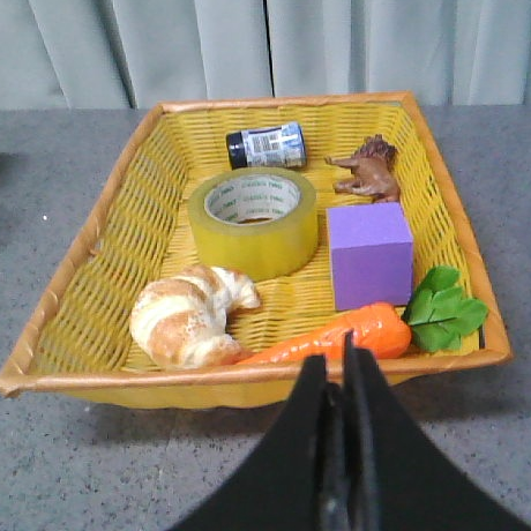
gripper-closest of the yellow basket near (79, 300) and the croissant - The croissant.
fingertips to the purple block along approach axis - 284 mm.
lateral correction for the purple block - Right.
